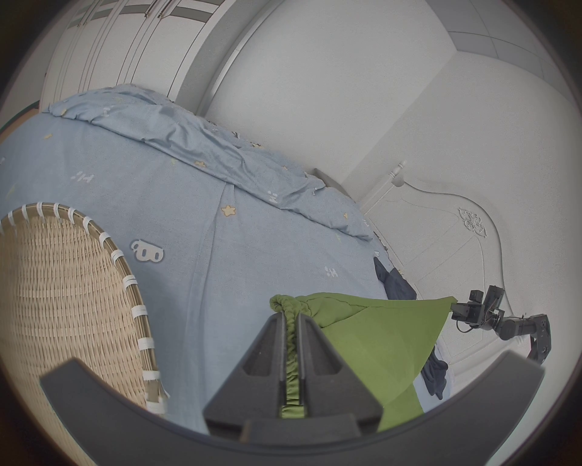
pixel (266, 169) depth beyond pixel (200, 178) ... 0.131 metres
deeper object, pixel (285, 112) vs pixel (165, 328) ... Pixel (285, 112)
pixel (233, 124) z distance from camera ... 1.125 metres
